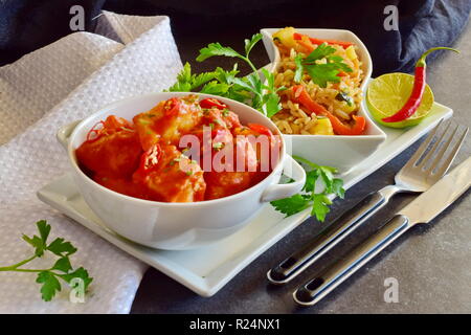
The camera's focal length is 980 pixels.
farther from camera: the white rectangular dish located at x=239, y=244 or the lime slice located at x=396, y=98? the lime slice
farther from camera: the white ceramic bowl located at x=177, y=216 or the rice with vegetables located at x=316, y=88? the rice with vegetables
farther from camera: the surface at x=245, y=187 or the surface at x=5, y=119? the surface at x=5, y=119
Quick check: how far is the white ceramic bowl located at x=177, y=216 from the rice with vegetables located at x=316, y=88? 221 mm
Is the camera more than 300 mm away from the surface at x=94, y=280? yep
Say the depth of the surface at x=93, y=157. 655 mm
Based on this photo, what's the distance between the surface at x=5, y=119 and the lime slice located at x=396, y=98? 336 mm
